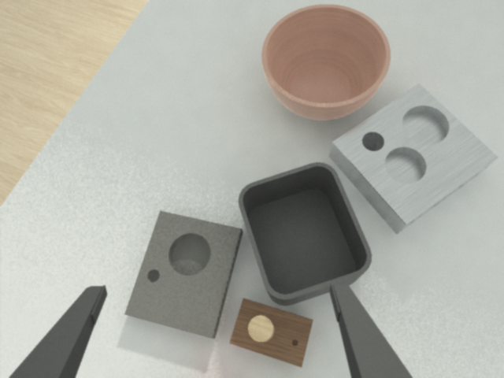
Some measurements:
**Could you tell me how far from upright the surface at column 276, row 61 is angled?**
23°

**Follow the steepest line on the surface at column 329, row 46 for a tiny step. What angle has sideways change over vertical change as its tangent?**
32°

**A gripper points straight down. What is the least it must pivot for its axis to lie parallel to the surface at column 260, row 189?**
0°

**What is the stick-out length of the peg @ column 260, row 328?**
3.2 centimetres

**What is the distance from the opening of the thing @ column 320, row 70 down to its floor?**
6.6 centimetres

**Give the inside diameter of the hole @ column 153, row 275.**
1.3 centimetres

